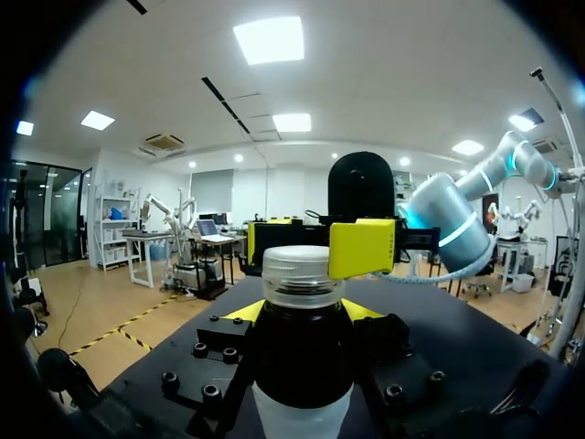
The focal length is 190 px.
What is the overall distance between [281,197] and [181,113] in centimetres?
262.8

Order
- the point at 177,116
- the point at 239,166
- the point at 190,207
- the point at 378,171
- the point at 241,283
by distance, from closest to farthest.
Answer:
the point at 378,171 < the point at 241,283 < the point at 177,116 < the point at 190,207 < the point at 239,166

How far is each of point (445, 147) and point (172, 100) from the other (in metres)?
4.367

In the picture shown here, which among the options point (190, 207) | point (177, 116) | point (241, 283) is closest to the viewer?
point (241, 283)

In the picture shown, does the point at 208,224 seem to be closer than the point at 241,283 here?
No

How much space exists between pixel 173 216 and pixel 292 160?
8.463 feet

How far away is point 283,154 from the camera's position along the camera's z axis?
3.464m

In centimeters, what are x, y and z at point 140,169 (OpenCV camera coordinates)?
(-336.5, -116.2, 300.0)

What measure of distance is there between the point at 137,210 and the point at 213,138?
7.222ft

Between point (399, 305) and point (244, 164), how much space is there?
3.993 meters

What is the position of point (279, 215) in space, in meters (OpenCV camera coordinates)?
(-0.394, -0.182, 4.076)

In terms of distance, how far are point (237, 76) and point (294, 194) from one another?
2819 millimetres

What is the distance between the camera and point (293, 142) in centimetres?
301.6

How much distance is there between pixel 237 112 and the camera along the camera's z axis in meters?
2.125

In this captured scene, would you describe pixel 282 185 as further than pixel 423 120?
Yes

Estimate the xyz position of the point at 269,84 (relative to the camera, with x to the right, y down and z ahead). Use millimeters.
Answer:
(-298, -1445, 1616)

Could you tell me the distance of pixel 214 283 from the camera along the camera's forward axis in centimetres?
213.0

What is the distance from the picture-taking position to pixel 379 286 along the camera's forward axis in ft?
2.026

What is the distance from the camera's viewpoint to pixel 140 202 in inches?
120.75

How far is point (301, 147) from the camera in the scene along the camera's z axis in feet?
10.435

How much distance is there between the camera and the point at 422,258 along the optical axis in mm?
4207

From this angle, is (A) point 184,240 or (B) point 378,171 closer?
(B) point 378,171

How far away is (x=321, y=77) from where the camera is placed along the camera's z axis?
1509mm
